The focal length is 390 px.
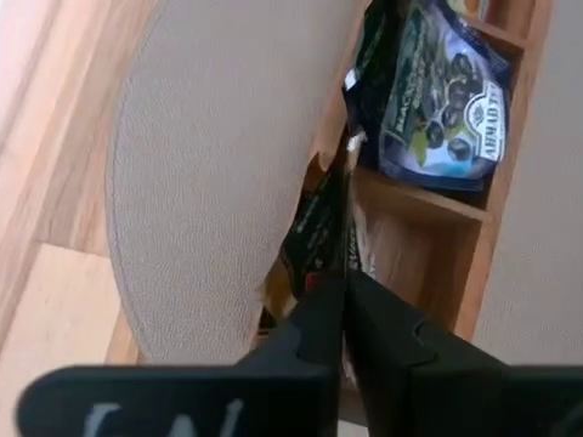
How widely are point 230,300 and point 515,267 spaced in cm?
14.7

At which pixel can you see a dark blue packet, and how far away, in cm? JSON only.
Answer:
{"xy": [447, 97], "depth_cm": 14.2}

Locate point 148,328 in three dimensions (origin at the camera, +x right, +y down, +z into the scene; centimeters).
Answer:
(-6.5, 5.0, 18.1)

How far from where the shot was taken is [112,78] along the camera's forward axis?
0.19 m

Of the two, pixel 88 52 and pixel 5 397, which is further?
pixel 88 52

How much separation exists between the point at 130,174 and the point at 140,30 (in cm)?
7.3

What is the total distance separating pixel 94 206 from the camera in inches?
7.33

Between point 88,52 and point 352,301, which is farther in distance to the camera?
point 88,52

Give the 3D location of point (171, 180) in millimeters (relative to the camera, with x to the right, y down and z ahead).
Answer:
(-57, -18, 190)

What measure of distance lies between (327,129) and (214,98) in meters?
0.08

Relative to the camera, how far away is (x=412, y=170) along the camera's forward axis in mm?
139

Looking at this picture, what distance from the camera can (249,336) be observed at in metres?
0.18

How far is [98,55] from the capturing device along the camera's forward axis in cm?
19.5

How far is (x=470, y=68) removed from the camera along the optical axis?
14.8 centimetres

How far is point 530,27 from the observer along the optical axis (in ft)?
0.53

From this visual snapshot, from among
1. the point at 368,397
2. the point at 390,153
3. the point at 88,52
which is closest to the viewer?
the point at 368,397

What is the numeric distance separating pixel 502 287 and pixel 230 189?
147 millimetres

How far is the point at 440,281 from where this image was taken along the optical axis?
16.2 centimetres
